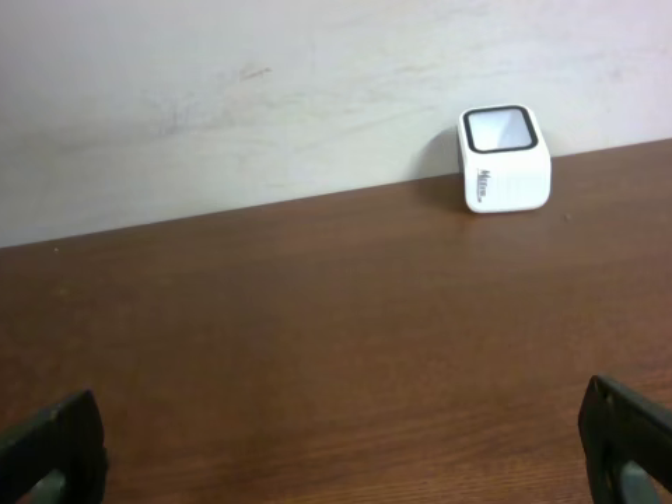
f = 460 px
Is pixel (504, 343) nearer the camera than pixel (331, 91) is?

yes

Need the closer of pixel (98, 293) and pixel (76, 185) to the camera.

pixel (98, 293)

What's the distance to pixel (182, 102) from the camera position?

about 0.558 m

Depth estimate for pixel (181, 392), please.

about 0.341 m

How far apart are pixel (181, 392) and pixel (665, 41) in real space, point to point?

about 0.675 m

